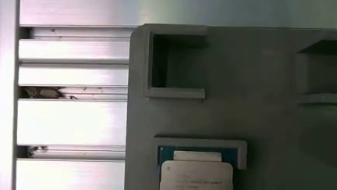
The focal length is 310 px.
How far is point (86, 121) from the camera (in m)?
0.20
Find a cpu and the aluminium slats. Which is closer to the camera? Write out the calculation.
Cpu: pixel (196, 179), depth ≈ 18.2 cm
Aluminium slats: pixel (74, 119), depth ≈ 20.4 cm
Comparison: 18.2 < 20.4
Answer: cpu
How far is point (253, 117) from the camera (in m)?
0.20
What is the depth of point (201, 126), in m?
0.20
